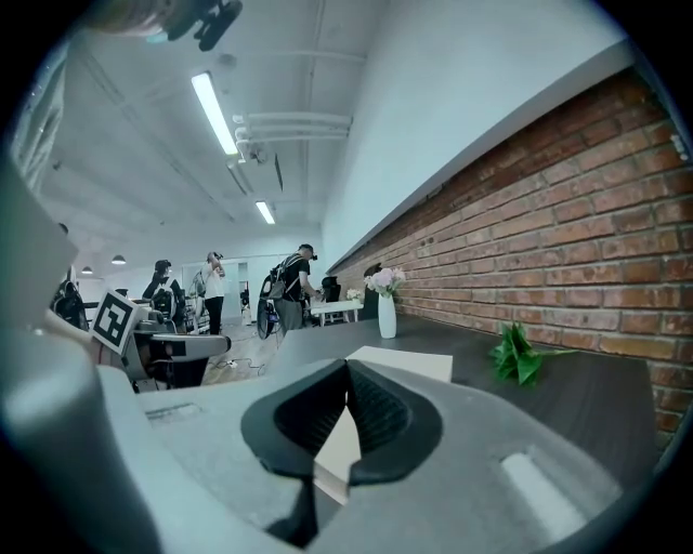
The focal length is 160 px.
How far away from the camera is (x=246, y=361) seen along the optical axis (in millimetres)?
2116

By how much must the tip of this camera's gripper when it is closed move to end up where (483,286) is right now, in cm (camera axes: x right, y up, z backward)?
(57.1, 1.4, -45.5)

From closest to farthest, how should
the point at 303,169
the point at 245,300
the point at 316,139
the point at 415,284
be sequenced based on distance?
the point at 415,284 → the point at 316,139 → the point at 303,169 → the point at 245,300

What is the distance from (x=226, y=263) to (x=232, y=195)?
2520 millimetres

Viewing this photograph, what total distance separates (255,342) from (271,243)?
3.21m

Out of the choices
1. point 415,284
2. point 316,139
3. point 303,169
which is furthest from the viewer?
point 303,169

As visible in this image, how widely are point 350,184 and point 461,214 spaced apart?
1.52 metres

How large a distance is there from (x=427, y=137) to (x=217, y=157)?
354.2cm

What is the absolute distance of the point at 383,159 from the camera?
0.99 m

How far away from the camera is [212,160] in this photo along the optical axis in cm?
215.8

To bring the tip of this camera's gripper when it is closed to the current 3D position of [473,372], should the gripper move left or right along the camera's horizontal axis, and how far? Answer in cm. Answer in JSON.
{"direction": "right", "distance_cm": 33.5}

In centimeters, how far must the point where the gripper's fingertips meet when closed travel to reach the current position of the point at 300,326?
201.3

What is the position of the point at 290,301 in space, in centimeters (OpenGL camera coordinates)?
(-69.2, -30.2, -192.2)

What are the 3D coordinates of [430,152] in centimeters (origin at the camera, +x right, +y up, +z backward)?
(37.1, 55.8, -57.8)

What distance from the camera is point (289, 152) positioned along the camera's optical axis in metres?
2.27

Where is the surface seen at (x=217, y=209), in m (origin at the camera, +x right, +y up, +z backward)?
(-3.899, 2.021, -3.923)

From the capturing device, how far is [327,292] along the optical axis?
2814 millimetres

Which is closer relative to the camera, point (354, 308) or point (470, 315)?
point (470, 315)

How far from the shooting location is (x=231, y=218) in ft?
15.32

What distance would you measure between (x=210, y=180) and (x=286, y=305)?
3.46 m

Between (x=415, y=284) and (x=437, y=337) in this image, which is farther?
(x=415, y=284)

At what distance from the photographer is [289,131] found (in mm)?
1611

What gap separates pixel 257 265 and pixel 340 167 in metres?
4.14

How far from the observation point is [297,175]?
2938mm

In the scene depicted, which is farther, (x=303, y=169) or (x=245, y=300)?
(x=245, y=300)

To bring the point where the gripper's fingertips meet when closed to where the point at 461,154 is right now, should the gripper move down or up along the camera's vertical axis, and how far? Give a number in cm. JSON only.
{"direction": "up", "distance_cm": 50.9}

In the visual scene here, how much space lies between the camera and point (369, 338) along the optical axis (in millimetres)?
734
